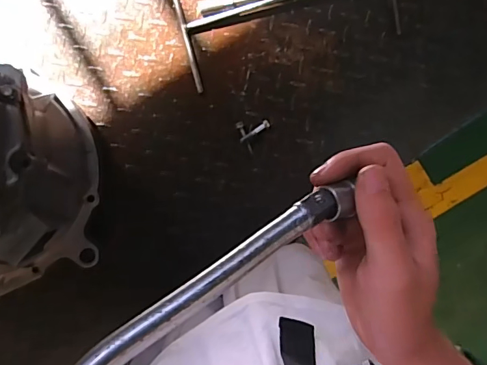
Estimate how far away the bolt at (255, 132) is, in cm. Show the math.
Opposite edges: (240, 133), (270, 127)
Actual span ≈ 4.6 cm
Apparent span = √((270 - 240)² + (133 - 127)²) = 31 px
Focal length ≈ 440 px
Distance = focal length × actual span / apparent span = 440 × 4.6 / 31 = 65.3 cm
